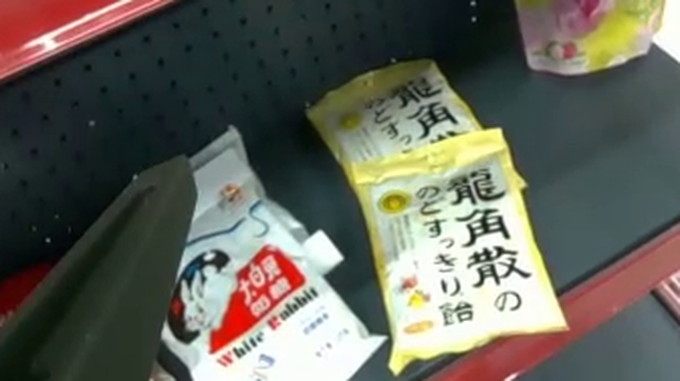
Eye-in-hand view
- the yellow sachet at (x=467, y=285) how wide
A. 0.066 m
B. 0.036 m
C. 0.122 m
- C.
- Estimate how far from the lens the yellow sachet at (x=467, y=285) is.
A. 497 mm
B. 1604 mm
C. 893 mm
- A.
